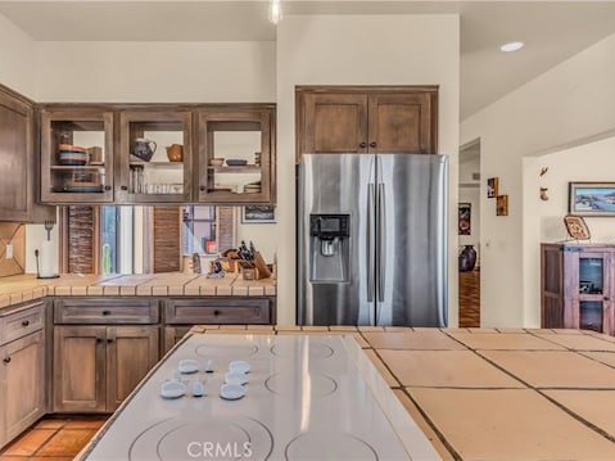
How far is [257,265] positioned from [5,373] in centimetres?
157

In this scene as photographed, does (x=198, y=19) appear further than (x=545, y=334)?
Yes

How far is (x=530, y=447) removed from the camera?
65 centimetres

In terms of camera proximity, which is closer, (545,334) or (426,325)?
(545,334)

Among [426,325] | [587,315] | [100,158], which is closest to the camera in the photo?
[426,325]

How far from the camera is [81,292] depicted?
239cm

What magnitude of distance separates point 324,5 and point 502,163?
10.0 feet

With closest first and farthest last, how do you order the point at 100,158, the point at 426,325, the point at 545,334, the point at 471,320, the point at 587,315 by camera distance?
the point at 545,334
the point at 426,325
the point at 100,158
the point at 587,315
the point at 471,320

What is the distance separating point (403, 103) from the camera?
2.58 meters

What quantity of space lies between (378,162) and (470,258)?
6.43m

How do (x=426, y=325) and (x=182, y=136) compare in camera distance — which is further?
(x=182, y=136)

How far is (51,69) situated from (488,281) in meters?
4.83

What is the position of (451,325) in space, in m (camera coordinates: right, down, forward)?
(0.89, 0.60, 2.59)

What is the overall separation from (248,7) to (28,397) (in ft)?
8.68

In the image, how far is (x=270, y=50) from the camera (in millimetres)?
2886

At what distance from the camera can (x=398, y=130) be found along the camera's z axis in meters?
2.58

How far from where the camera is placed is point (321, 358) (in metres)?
0.98

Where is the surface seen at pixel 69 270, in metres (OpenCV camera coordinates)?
(-1.86, 0.31, 3.03)

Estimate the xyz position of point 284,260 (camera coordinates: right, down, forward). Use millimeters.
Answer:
(-155, 191, 2595)

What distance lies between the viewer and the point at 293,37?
2.57m

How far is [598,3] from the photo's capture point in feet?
8.45

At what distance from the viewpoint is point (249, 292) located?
8.17 ft

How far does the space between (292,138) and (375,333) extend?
157cm
